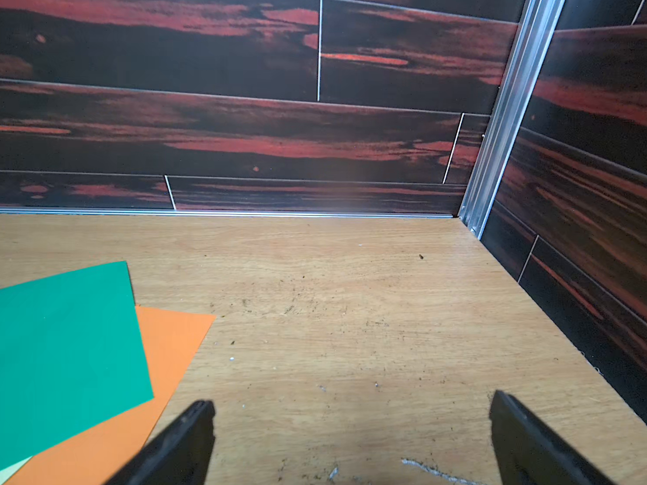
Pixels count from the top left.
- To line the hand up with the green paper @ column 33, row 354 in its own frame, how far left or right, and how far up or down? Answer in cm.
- 24.8 cm left, then 8.7 cm down.
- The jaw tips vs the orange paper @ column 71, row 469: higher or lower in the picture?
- Higher.
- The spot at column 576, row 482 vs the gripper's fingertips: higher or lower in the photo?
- Lower.
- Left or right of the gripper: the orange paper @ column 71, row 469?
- Left.
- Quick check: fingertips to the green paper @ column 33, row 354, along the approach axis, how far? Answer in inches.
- 4.2 in.
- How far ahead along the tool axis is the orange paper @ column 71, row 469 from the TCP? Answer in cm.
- 3.6 cm.
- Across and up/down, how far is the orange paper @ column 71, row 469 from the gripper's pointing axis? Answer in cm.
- 16.4 cm left, then 10.0 cm down.
